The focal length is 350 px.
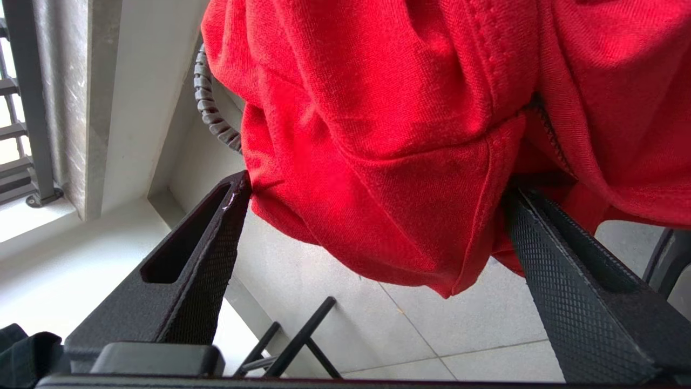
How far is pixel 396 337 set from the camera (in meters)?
0.868

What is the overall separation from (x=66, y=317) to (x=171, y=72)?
777 millimetres

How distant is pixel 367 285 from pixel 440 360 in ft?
0.789

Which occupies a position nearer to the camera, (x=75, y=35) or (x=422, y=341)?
(x=75, y=35)

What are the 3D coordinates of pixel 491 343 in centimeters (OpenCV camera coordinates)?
(29.3, 29.0, 69.1)

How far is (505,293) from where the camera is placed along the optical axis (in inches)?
24.30

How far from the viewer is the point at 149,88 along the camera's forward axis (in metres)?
0.678

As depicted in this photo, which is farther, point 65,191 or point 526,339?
point 65,191

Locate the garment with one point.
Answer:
(378,107)

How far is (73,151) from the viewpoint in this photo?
2.454ft

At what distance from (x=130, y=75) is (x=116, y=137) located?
18.7 centimetres

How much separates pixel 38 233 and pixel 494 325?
1.131 metres

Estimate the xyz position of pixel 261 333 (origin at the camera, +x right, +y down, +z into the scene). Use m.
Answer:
(-0.291, 0.475, 1.222)

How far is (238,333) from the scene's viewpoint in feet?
3.875

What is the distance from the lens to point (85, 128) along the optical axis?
0.651m

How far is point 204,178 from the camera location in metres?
1.017

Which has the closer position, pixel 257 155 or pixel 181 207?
pixel 257 155

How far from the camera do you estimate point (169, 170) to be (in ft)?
3.597
